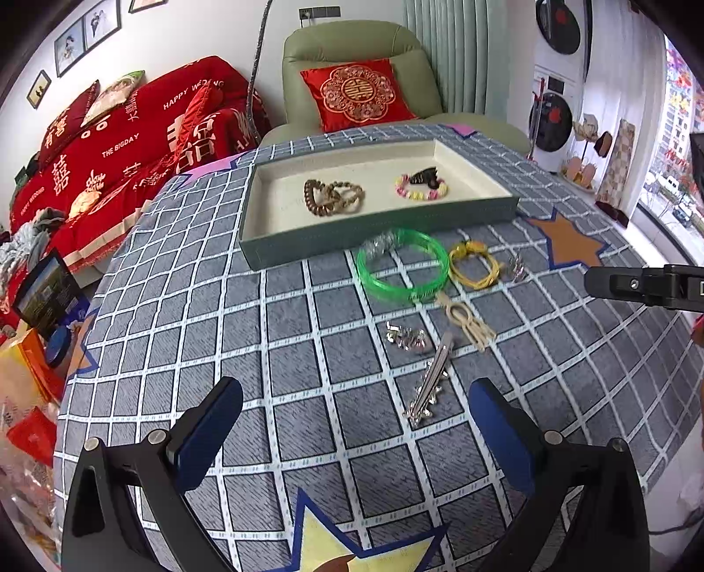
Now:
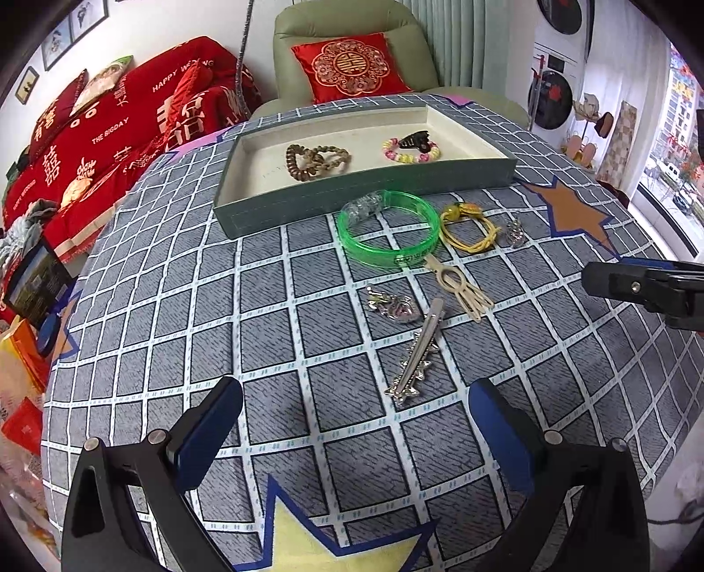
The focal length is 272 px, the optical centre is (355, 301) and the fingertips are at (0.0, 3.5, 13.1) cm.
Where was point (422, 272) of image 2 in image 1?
[433, 307]
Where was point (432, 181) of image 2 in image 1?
[441, 220]
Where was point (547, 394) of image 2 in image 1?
[543, 413]
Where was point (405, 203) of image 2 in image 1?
[416, 242]
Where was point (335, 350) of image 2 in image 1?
[358, 377]
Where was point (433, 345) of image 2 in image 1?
[443, 373]
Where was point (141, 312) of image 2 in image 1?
[165, 336]
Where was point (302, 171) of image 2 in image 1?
[319, 206]
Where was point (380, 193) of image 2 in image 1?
[395, 232]
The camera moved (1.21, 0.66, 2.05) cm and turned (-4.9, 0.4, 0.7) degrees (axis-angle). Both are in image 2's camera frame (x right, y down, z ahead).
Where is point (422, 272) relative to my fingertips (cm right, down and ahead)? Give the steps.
Match in image 1: (433, 307)
Lens distortion: too large to triangulate
Depth: about 17.8 cm
Right of the camera = (x - centre x) * depth / focal length = (422 - 355) * 17.8 / 272 = 4.4 cm
Down from the camera = (y - centre y) * depth / focal length = (272 - 301) * 17.8 / 272 = -1.9 cm
From the fingertips = (right, down, depth) - fingertips = (4.4, -1.9, 17.8) - (0.0, 3.5, 13.1) = (4.4, -5.4, 4.7) cm
Between the fingers? no
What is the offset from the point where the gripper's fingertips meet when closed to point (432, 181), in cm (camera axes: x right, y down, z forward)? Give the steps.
Match in image 1: (441, 220)
Lens distortion: too large to triangulate
Depth: about 21.7 cm
Right of the camera: about 6.8 cm
Down from the camera: about -10.5 cm
From the fingertips = (right, down, depth) - fingertips = (6.8, -10.5, 21.7) - (0.0, 3.5, 13.1) = (6.8, -14.0, 8.6) cm
Between the fingers? no
